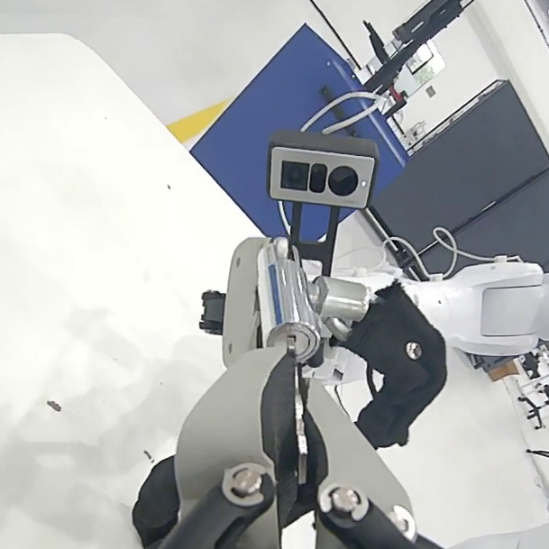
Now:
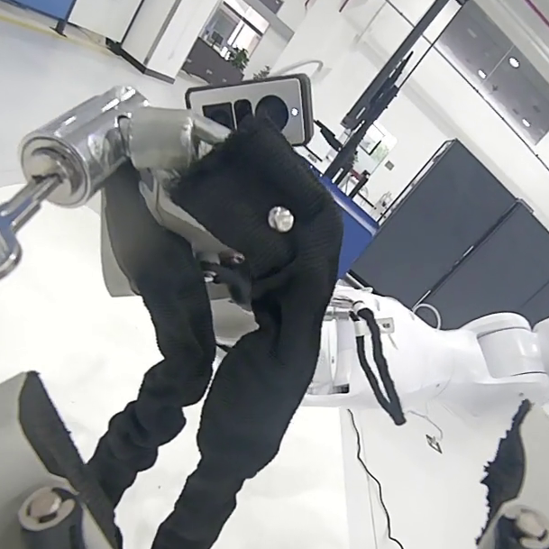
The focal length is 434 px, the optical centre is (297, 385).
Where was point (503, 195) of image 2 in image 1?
[539, 153]
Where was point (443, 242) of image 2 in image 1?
[466, 189]
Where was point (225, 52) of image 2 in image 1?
out of view
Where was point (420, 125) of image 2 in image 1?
[474, 55]
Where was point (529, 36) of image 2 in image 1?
out of view
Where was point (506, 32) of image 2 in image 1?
out of view
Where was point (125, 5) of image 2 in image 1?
out of view
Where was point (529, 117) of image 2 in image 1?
out of view
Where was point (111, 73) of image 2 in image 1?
out of view
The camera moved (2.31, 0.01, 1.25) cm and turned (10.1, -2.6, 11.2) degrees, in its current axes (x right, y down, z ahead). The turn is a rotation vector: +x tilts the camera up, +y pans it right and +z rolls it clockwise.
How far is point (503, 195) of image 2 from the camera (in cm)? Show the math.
Match in image 1: (539, 153)
Lens distortion: too large to triangulate
Depth by eye ≈ 342.3 cm
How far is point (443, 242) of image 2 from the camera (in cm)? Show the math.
Match in image 1: (466, 189)
Lens distortion: small
Corrected for the turn = (466, 189) rotated by (-10.1, 2.6, -11.2) degrees = (445, 244)
Parallax in x = 445 - 443 = 2 px, too small to triangulate
Depth by eye ≈ 367.4 cm
